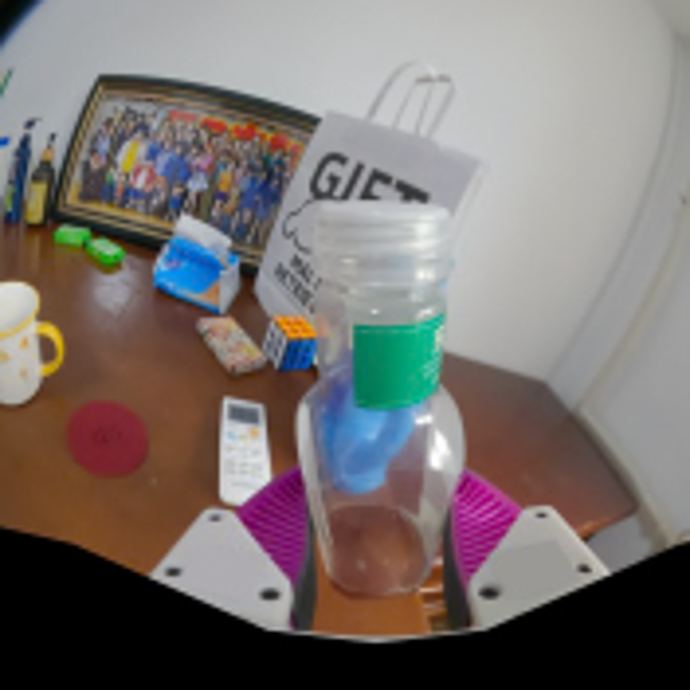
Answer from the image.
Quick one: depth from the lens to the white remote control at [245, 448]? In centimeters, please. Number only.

30.5

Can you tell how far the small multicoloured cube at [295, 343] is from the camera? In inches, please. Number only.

17.5

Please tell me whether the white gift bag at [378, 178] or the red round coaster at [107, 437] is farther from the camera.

white gift bag

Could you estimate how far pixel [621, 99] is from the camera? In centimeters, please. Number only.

55.7

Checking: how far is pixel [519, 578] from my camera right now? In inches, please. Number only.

2.4

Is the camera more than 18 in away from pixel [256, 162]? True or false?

true

